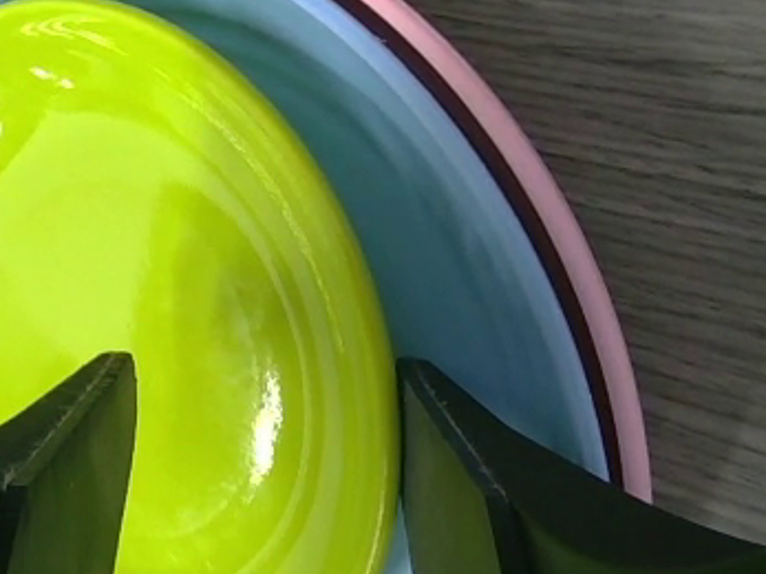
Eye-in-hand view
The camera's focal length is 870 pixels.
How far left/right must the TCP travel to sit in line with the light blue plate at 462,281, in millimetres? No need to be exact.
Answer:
30 mm right
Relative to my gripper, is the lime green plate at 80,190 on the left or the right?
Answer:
Left
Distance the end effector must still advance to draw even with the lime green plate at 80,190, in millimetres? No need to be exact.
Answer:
39 mm
